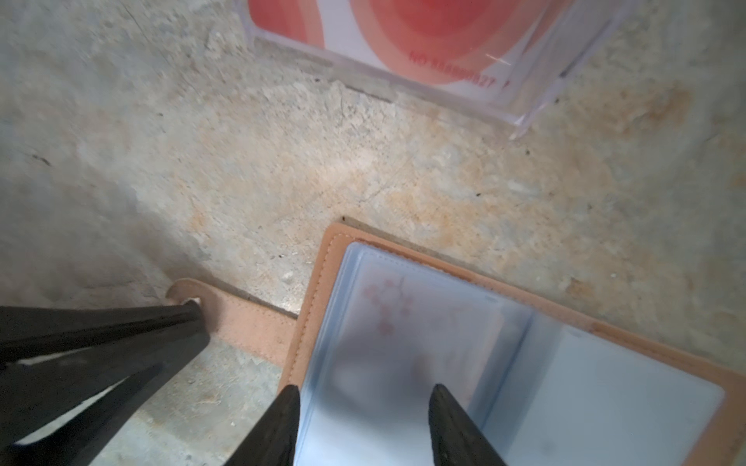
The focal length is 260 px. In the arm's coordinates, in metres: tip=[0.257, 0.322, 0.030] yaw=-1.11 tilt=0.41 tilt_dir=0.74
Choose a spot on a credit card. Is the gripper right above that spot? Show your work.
Credit card: pixel (388, 315)
Where the gripper would land: (367, 376)
Gap right in the image ~ 0.009 m
Gap up in the image ~ 0.025 m
Image right, in the arm's axes = (cos(yaw), sin(yaw)) = (cos(-1.11), sin(-1.11)) = (0.445, -0.896)
Image up, in the arm's axes = (-sin(yaw), cos(yaw)) = (0.896, 0.445)
Move = gap right * image right + gap up * image up = 0.009 * (0.445, -0.896) + 0.025 * (0.896, 0.445) = (0.026, 0.003) m
Goal = tip + move = (0.257, 0.322) + (0.026, 0.003) = (0.283, 0.325) m
Length of the move = sqrt(0.026**2 + 0.003**2) = 0.026 m
Lined up (within 0.02 m)? 0.026 >= 0.02, so no
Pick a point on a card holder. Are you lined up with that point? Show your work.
Card holder: pixel (606, 383)
Where the gripper would land: (367, 376)
Gap right in the image ~ 0.090 m
Gap up in the image ~ 0.004 m
Image right, in the arm's axes = (cos(yaw), sin(yaw)) = (cos(-1.11), sin(-1.11)) = (0.445, -0.896)
Image up, in the arm's axes = (-sin(yaw), cos(yaw)) = (0.896, 0.445)
Move = gap right * image right + gap up * image up = 0.090 * (0.445, -0.896) + 0.004 * (0.896, 0.445) = (0.044, -0.079) m
Goal = tip + move = (0.257, 0.322) + (0.044, -0.079) = (0.301, 0.243) m
Length of the move = sqrt(0.044**2 + (-0.079)**2) = 0.090 m
Lined up (within 0.02 m)? 0.090 >= 0.02, so no
